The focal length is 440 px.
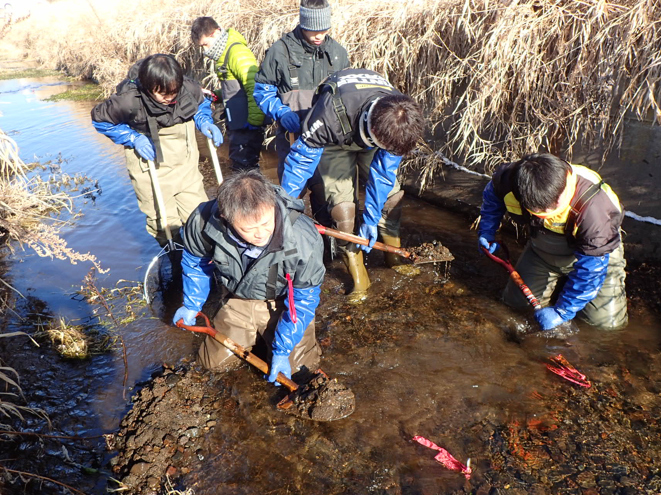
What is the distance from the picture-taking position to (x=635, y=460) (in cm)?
258

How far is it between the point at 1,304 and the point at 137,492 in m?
2.55

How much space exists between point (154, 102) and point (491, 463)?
3579 mm

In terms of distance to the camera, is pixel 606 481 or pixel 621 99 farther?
pixel 621 99

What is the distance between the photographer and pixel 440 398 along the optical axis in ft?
10.0

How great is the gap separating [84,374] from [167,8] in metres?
11.1

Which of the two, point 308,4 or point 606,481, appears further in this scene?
point 308,4

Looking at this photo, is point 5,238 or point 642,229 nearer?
point 642,229

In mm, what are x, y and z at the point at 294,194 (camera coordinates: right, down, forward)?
(-295, -438, 3682)

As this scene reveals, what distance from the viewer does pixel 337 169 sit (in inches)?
155

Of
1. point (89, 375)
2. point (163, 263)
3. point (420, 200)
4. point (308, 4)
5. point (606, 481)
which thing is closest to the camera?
point (606, 481)

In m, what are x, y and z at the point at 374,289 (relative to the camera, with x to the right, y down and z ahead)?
(0.42, 0.41, 4.24)

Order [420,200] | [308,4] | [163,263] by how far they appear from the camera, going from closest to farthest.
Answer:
[308,4], [163,263], [420,200]

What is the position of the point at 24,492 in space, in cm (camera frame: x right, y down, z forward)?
(-169, 135, 246)

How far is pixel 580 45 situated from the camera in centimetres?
396

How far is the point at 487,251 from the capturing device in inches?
149

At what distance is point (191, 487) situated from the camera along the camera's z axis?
252cm

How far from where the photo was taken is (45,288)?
446cm

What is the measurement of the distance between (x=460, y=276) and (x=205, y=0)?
362 inches

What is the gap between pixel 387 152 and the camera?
3.41 m

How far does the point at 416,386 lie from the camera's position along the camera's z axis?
125 inches

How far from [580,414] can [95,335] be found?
12.3ft

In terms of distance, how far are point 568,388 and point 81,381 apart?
353cm
